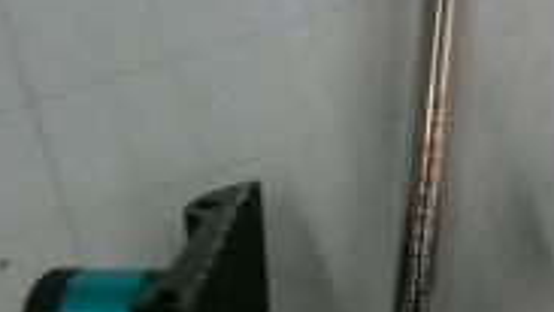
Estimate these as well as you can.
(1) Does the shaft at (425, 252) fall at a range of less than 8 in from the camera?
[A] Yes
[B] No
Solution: A
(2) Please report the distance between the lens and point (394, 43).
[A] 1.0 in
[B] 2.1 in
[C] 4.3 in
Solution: C
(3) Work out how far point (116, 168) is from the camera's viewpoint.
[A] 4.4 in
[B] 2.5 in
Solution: A
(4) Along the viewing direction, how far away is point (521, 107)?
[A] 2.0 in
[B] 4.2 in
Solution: B
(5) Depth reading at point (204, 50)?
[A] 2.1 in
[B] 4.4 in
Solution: B
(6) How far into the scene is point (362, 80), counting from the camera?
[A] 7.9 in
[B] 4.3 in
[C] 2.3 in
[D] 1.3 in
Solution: B
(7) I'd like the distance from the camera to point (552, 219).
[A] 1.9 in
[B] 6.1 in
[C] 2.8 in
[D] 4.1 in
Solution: D
